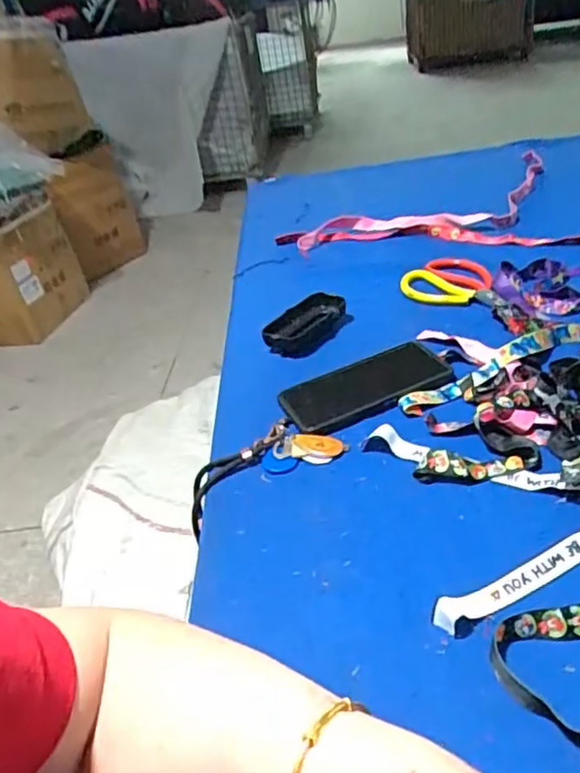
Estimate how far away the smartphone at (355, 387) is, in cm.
60.9
